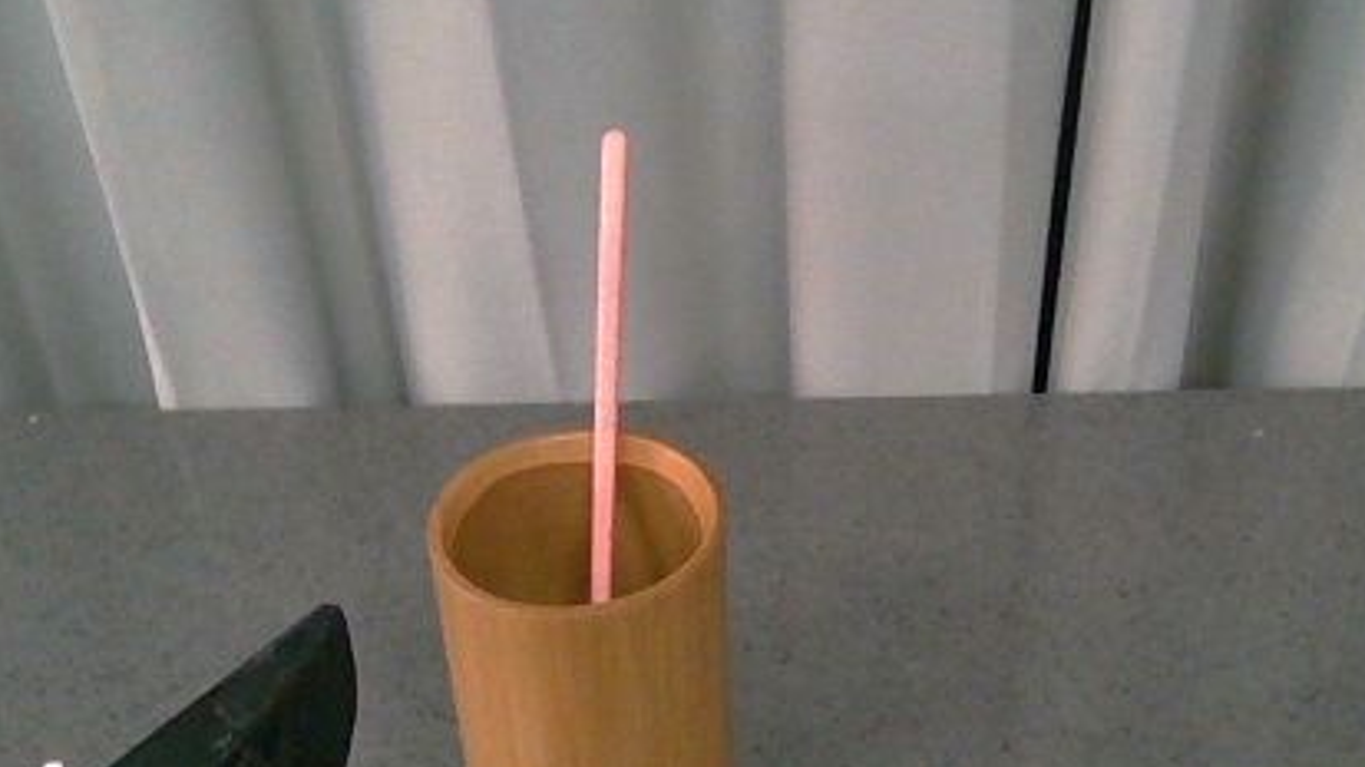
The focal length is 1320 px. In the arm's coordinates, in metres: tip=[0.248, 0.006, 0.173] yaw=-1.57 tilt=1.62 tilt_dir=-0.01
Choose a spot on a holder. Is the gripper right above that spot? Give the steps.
Holder: at (589, 748)
Where the gripper would land: below the picture
Offset right in the picture: about -0.059 m
Offset up in the picture: about 0.186 m
Picture right, in the arm's axes = (cos(yaw), sin(yaw)) = (cos(-1.57), sin(-1.57)) = (0.001, -1.000)
Picture up, in the arm's axes = (-sin(yaw), cos(yaw)) = (1.000, 0.001)
Move = offset right * picture right + offset up * picture up = -0.059 * (0.001, -1.000) + 0.186 * (1.000, 0.001) = (0.186, 0.059) m
Target = tip + move = (0.248, 0.006) + (0.186, 0.059) = (0.434, 0.065) m
Length of the move = sqrt(0.186^2 + 0.059^2) = 0.195 m
Lined up (within 0.02 m)? 0.195 >= 0.02, so no
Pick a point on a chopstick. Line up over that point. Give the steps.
Chopstick: at (609, 371)
Where the gripper would land: below the picture
Offset right in the picture: about -0.057 m
Offset up in the picture: about 0.268 m
Picture right, in the arm's axes = (cos(yaw), sin(yaw)) = (cos(-1.57), sin(-1.57)) = (0.001, -1.000)
Picture up, in the arm's axes = (-sin(yaw), cos(yaw)) = (1.000, 0.001)
Move = offset right * picture right + offset up * picture up = -0.057 * (0.001, -1.000) + 0.268 * (1.000, 0.001) = (0.268, 0.057) m
Target = tip + move = (0.248, 0.006) + (0.268, 0.057) = (0.516, 0.063) m
Length of the move = sqrt(0.268^2 + 0.057^2) = 0.274 m
Lined up before the move (within 0.02 m)? 0.274 >= 0.02, so no
